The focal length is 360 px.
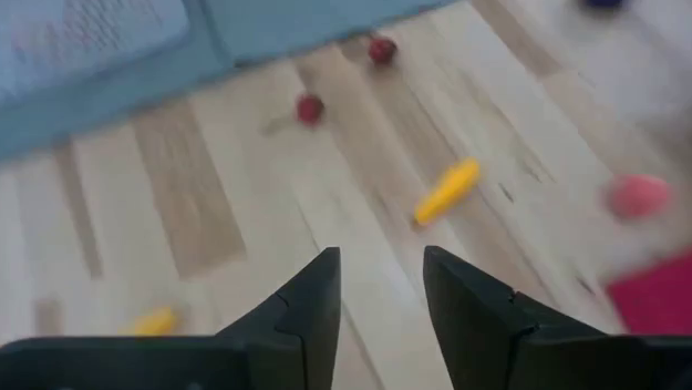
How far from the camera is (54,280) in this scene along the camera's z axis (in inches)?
9.03

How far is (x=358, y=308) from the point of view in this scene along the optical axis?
0.738ft

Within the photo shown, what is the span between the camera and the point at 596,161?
267mm

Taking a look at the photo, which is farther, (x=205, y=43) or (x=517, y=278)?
(x=205, y=43)

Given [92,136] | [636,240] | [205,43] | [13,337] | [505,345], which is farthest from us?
[205,43]

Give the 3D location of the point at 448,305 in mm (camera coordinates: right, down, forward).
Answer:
(24, 26, 84)

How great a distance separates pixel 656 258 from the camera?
0.781ft

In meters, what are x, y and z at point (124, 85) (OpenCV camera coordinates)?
(-0.176, -0.087, 0.285)

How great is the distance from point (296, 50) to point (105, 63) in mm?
152

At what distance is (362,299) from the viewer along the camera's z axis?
22.7cm

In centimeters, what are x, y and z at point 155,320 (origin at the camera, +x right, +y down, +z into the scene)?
(-11.2, 7.4, 20.9)

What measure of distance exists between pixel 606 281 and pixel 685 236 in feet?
0.235

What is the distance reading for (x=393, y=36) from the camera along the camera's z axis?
0.311 metres

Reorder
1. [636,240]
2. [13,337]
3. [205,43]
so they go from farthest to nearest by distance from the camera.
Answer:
[205,43] → [636,240] → [13,337]

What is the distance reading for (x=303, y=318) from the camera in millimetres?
63

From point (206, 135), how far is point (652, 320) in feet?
1.069

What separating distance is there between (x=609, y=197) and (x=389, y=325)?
18.4 centimetres

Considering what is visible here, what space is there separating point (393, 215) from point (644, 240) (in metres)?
0.175

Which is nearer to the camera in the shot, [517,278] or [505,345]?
[505,345]

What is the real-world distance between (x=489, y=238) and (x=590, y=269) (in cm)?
6.9

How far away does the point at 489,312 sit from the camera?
6.5 centimetres

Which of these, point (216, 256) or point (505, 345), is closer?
point (505, 345)

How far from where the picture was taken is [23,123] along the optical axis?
0.887ft
